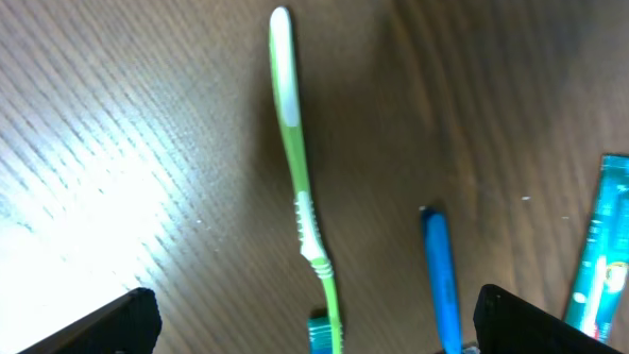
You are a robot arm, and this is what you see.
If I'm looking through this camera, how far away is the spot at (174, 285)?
177 mm
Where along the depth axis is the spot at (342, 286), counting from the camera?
195 mm
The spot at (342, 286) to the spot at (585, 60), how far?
179 mm
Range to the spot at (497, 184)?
195 mm
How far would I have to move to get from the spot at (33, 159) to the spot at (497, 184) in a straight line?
233 mm
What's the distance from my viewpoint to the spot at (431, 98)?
175 mm
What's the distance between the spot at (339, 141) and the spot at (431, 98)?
52 mm
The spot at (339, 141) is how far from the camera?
173 mm
